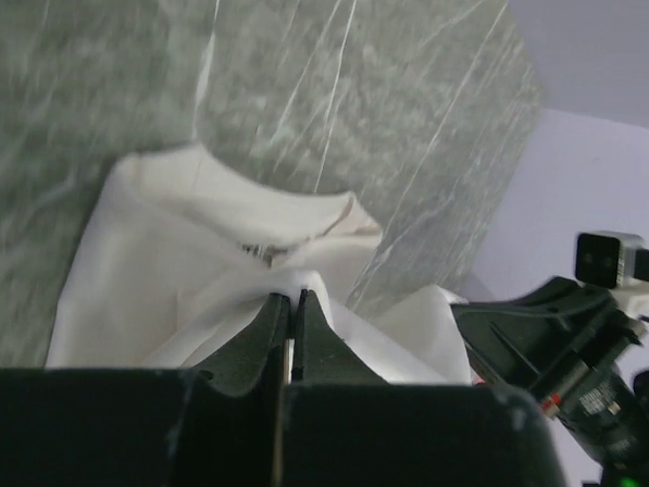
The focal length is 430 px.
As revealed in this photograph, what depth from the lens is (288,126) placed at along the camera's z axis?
25.3 centimetres

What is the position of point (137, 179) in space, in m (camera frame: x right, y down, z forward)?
(-0.083, -0.028, 0.187)

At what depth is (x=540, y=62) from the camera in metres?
0.540

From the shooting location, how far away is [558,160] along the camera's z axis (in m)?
0.709

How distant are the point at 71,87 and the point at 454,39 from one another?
1.052ft

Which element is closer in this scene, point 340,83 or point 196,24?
point 196,24

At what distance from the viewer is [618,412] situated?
0.306 metres

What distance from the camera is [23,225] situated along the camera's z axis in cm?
16.0

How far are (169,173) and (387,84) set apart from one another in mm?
187

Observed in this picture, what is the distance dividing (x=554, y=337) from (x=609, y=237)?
3.48 inches

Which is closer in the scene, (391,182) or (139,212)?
(139,212)

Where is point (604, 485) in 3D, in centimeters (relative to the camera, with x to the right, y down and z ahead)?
(21.1, 18.2, 32.0)

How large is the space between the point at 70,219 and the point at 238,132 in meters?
0.093

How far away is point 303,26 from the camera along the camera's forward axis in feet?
0.756

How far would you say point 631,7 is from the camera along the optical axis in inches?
14.43

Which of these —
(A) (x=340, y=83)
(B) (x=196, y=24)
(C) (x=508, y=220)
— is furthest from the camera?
(C) (x=508, y=220)

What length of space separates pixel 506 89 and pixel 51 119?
50.4 centimetres

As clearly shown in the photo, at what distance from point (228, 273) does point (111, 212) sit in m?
0.084

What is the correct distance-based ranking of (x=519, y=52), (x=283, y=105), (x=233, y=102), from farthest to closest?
(x=519, y=52) → (x=283, y=105) → (x=233, y=102)

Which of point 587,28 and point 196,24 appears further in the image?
point 587,28

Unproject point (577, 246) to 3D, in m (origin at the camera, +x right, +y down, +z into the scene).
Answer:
(0.197, 0.002, 0.332)

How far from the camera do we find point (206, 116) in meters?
0.205

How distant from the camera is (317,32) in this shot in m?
0.240
